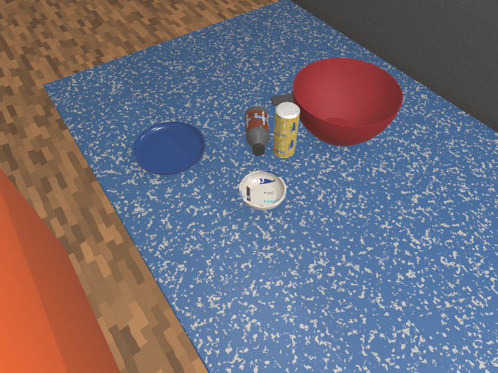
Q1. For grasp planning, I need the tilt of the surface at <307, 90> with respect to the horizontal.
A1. 63 degrees

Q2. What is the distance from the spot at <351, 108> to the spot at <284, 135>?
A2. 0.248 meters

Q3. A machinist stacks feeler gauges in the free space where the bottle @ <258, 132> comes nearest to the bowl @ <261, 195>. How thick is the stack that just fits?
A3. 0.056 meters

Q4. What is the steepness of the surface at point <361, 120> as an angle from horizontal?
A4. 43 degrees

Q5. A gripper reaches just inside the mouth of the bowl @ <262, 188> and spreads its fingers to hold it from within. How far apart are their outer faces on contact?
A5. 0.094 meters

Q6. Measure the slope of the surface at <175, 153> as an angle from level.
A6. 0 degrees

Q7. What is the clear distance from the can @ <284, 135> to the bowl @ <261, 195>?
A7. 0.068 meters

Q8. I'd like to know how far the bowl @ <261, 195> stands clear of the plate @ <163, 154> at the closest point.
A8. 0.123 meters

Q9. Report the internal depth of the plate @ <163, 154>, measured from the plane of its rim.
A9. 0.012 meters

